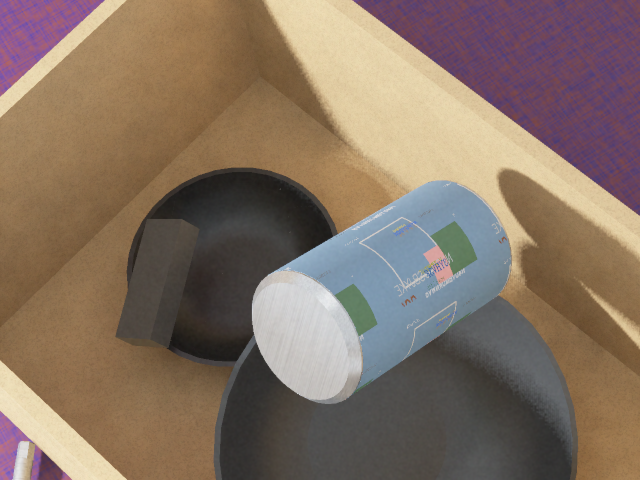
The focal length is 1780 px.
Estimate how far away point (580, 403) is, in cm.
97.0
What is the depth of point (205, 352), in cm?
98.9
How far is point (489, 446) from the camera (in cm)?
95.3
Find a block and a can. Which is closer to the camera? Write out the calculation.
Block: at (157, 283), depth ≈ 97.0 cm
Can: at (380, 290), depth ≈ 79.3 cm
Depths: 79.3 < 97.0
Answer: can
